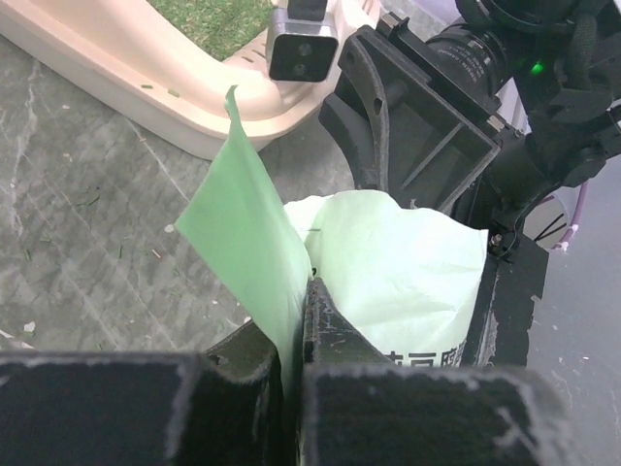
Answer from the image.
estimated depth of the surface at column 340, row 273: 15.6cm
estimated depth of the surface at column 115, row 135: 34.7cm
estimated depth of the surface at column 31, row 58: 34.9cm
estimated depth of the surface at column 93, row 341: 28.1cm
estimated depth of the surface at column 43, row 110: 33.4cm
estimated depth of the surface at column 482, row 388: 3.2cm
